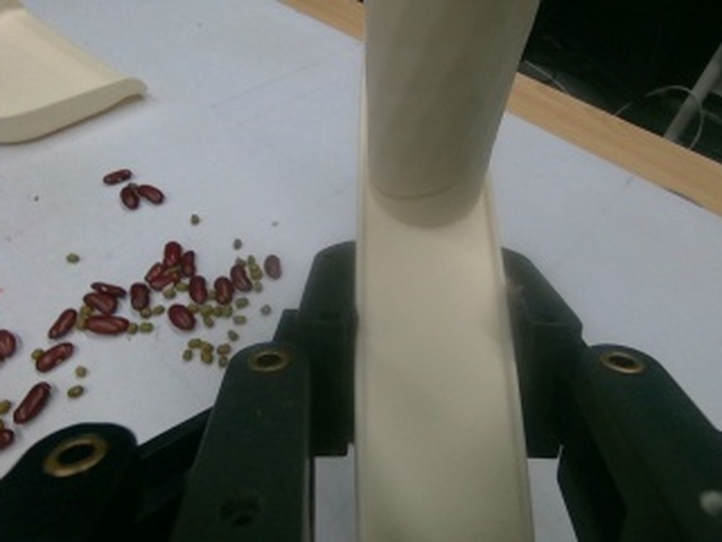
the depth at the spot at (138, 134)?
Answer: About 30.7 cm from the camera.
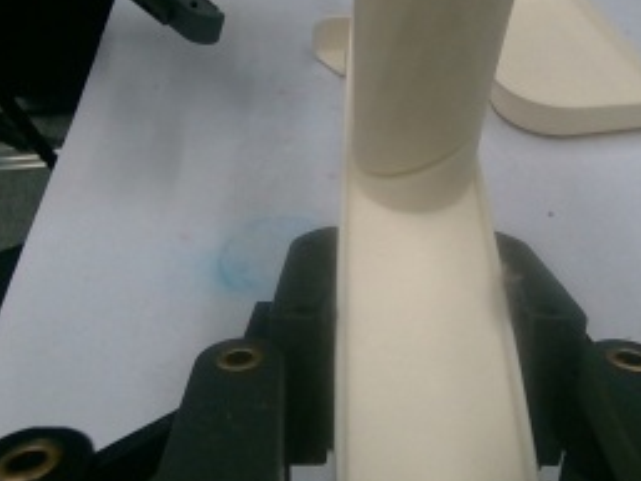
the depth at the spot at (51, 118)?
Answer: About 143.7 cm from the camera.
